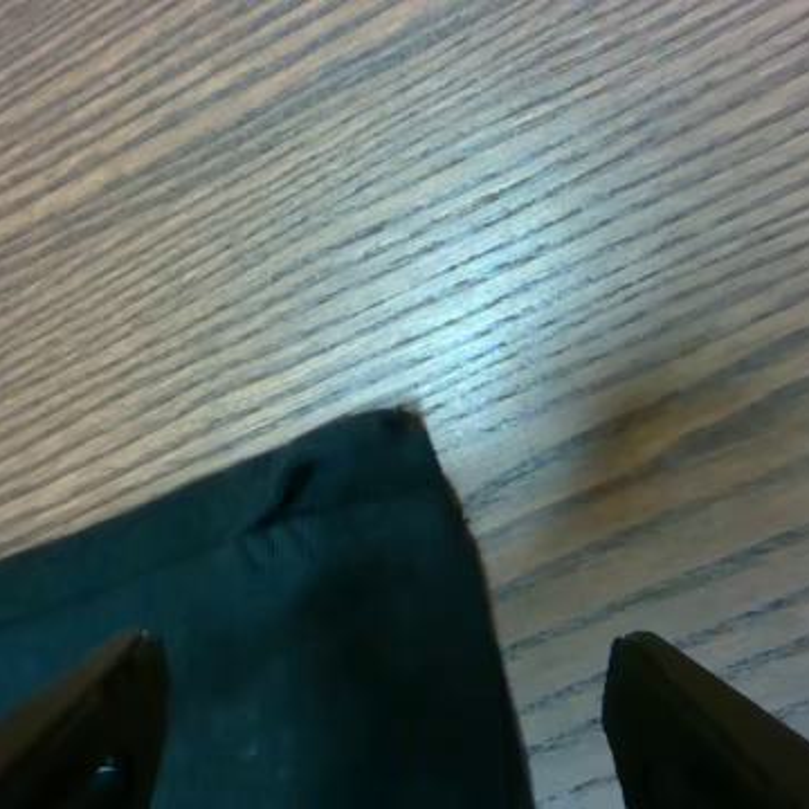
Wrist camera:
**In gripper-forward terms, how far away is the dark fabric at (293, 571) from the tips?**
2 in

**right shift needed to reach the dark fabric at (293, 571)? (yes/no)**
no

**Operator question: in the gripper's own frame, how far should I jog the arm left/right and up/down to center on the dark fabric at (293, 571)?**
1 in to the left / 1 in down

